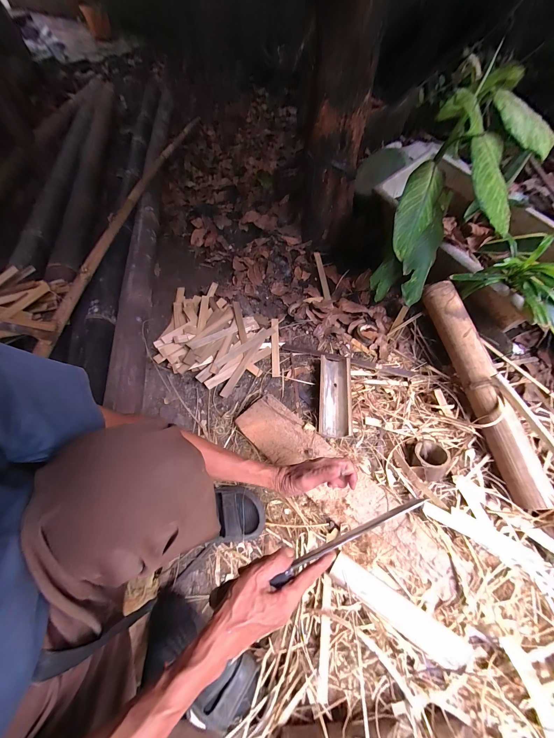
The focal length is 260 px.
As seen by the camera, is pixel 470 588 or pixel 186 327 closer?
pixel 470 588

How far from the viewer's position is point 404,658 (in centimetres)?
43.2

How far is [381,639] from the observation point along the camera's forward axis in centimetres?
44.3

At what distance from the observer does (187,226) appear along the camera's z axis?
137.8cm

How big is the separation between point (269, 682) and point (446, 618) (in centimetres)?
32.5

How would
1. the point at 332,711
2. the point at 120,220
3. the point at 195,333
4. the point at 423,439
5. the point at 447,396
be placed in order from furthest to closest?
the point at 120,220 > the point at 195,333 > the point at 447,396 > the point at 423,439 > the point at 332,711

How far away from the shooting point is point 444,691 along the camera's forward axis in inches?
16.18

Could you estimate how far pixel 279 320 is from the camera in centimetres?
88.8

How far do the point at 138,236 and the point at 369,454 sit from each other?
3.952 ft

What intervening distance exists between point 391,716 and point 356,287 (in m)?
1.046

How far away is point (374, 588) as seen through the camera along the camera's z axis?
475 millimetres

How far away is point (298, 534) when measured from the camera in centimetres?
54.9

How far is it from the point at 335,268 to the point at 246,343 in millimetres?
490

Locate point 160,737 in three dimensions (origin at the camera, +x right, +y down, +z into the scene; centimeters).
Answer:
(-10.8, 34.2, 24.2)

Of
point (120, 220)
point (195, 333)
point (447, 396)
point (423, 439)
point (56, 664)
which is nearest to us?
point (56, 664)

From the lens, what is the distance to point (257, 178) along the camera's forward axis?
148.6cm

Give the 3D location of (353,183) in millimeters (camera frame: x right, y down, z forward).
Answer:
(289, -697, 980)

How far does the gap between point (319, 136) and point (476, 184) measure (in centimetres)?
71.8

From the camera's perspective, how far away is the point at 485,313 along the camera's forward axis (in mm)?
759

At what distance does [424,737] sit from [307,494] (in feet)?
1.222

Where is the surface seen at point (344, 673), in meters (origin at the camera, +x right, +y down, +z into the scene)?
(0.117, 0.530, 0.453)

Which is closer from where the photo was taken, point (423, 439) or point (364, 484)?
point (364, 484)
